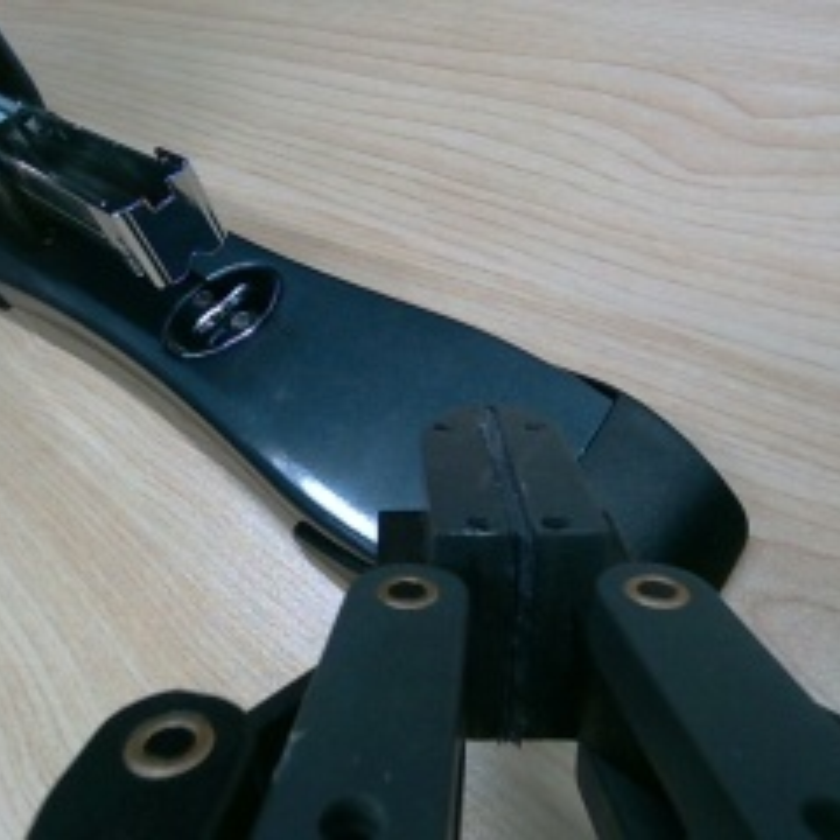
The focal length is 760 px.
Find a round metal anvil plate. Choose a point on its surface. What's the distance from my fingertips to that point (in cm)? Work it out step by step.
Where the fingertips would meet: at (478, 463), depth ≈ 11.2 cm
Round metal anvil plate: at (218, 313), depth ≈ 16.2 cm
Forward = object depth − fingertip depth = 16.2 − 11.2 = 5.0 cm
Right of the fingertips ≈ -5.1 cm
Down from the fingertips ≈ -2.9 cm
Total distance = √(forward² + right² + down²) = √(5.0² + (-5.1)² + (-2.9)²) = 7.7 cm
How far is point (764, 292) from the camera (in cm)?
14.9
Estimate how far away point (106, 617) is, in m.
0.140
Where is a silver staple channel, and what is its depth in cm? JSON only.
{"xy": [71, 173], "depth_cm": 15.8}
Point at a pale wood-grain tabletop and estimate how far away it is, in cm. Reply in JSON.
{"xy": [813, 225], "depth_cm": 15.7}
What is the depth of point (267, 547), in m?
0.141
